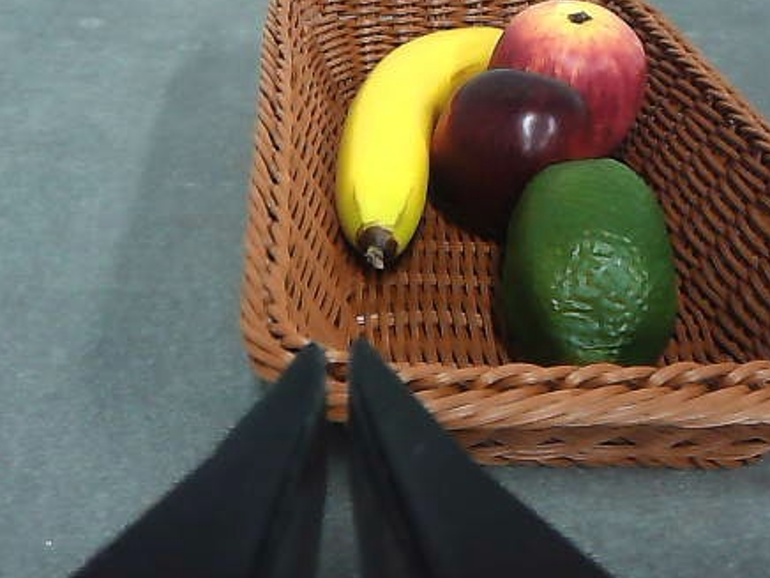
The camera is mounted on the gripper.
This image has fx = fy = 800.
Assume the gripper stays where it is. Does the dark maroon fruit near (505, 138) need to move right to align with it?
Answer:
nope
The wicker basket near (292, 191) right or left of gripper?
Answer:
left
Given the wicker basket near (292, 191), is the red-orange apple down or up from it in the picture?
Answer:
up
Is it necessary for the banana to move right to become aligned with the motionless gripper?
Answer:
nope
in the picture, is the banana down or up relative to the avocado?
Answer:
up
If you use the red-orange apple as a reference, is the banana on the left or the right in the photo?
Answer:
left
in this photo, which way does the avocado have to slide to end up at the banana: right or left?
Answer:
left
